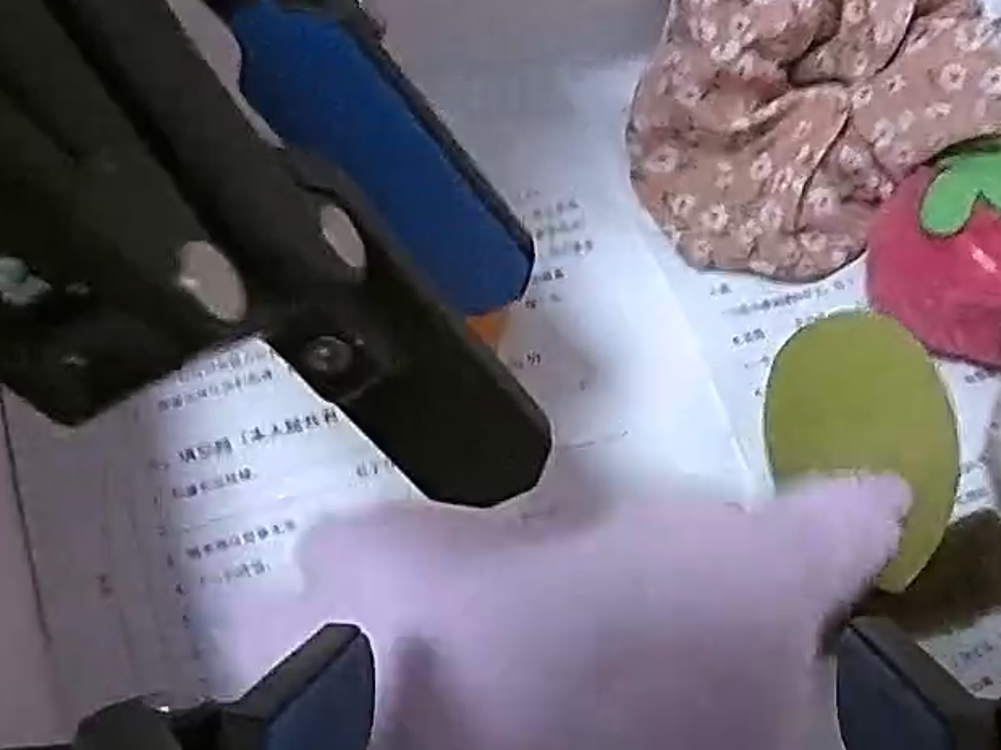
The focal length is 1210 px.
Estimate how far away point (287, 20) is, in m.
0.151
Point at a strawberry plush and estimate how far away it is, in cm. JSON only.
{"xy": [993, 244], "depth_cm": 25.6}
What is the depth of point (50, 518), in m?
0.227
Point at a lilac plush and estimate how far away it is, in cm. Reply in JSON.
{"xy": [603, 682], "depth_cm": 18.9}
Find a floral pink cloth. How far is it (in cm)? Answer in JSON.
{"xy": [817, 83], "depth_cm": 27.8}
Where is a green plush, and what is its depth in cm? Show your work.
Pixel: (865, 437)
Endpoints: (780, 349), (950, 517)
Size in pixels = sqrt((950 - 780)^2 + (517 - 349)^2) = 239 px
True size: about 4.9 cm
Distance from the camera = focal length * true size / size in pixels = 1210 * 4.9 / 239 = 24.8 cm
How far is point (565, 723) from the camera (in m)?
0.188
